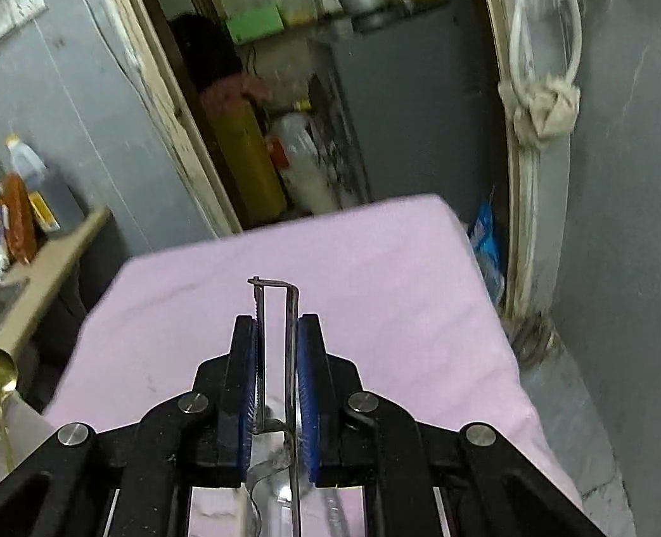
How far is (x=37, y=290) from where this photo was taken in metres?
0.545

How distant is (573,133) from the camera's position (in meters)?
0.707

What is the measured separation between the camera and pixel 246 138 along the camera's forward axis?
5.052 ft

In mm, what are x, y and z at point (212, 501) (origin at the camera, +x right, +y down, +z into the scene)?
(-79, 177, 244)

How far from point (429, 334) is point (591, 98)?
63.6cm

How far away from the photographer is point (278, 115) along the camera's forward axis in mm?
1723

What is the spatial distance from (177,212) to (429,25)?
33.21 inches

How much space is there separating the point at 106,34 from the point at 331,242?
573mm

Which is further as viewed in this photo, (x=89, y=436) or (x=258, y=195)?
(x=258, y=195)

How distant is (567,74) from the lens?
1.851 ft

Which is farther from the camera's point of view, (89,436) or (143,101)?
(143,101)

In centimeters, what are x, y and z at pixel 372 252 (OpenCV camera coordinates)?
(4.7, -1.7, 42.5)

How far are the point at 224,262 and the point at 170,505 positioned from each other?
438 mm

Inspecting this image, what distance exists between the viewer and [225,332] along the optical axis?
1.248 feet

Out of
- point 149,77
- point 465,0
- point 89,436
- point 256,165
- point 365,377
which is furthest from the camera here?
point 256,165

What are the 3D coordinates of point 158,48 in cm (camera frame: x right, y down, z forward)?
(-32.0, -42.1, 60.6)

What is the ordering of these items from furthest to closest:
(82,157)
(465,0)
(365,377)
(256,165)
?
(256,165), (465,0), (82,157), (365,377)

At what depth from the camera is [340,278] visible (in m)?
0.406

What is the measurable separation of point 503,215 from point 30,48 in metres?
1.211

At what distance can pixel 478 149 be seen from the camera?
1.173 metres

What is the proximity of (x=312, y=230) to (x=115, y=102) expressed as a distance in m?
0.495

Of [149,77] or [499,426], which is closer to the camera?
[499,426]

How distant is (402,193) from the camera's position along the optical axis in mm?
1231
